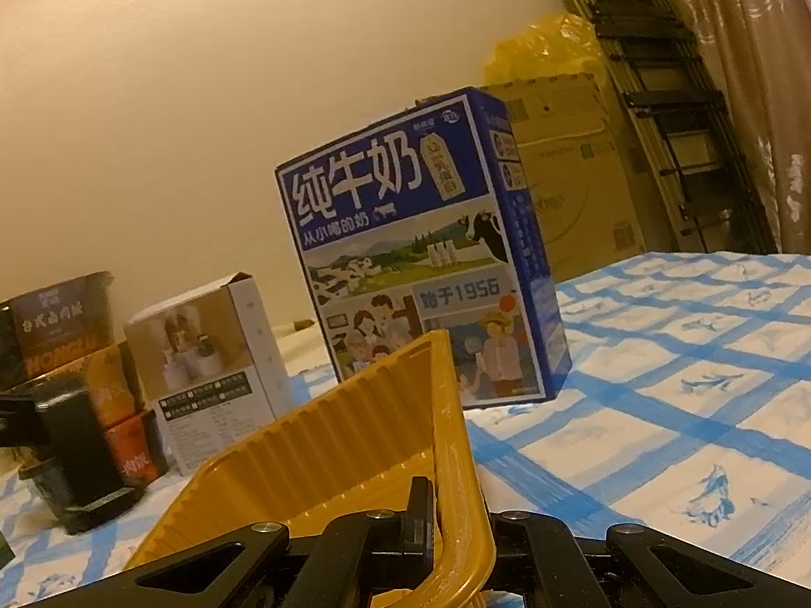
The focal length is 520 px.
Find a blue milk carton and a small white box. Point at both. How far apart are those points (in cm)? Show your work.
Blue milk carton: at (425, 254), depth ≈ 45.6 cm
Small white box: at (209, 366), depth ≈ 50.3 cm
Gap across the image ≈ 24.8 cm
Depth gap = 50.3 - 45.6 = 4.7 cm
Straight-line distance = √(gap across the image² + depth gap²) = √(24.8² + 4.7²) = 25.2 cm
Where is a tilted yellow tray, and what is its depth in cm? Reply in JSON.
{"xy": [320, 456], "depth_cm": 33.0}
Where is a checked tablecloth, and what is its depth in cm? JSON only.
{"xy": [793, 414], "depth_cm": 28.9}
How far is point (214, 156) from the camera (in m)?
1.178
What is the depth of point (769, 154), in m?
1.403
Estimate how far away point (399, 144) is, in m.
0.427
